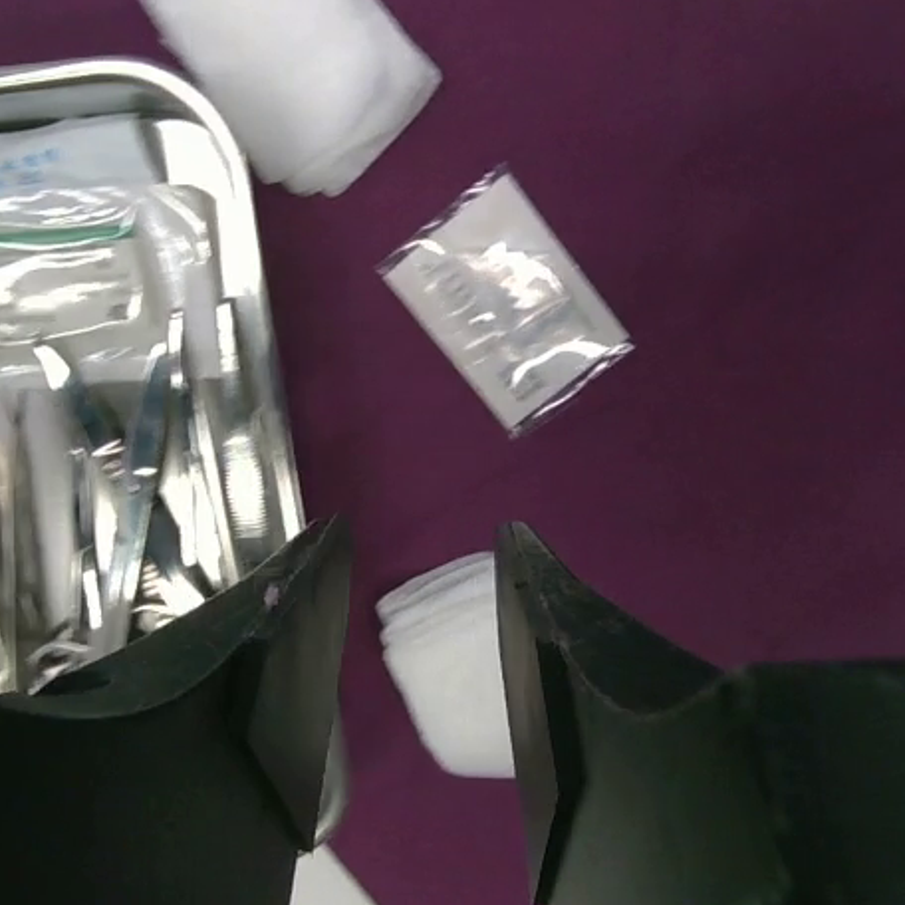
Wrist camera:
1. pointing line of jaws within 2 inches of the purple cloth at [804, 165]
no
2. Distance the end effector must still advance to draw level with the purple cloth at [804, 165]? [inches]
5.4
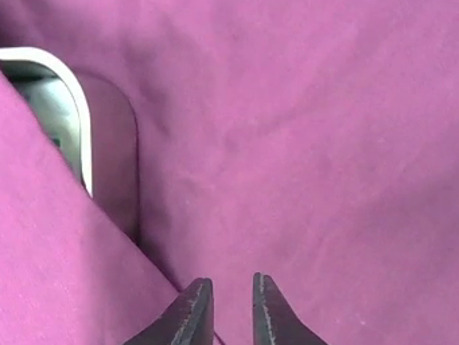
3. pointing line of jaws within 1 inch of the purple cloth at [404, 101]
no
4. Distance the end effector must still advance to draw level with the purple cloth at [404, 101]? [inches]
3.2
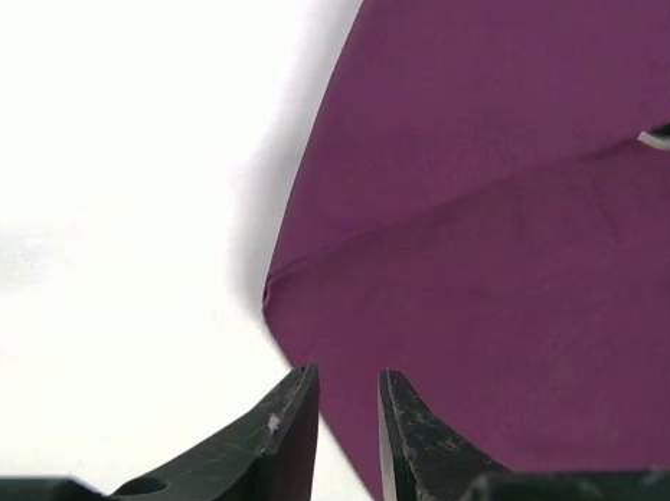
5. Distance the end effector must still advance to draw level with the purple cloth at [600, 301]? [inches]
4.8
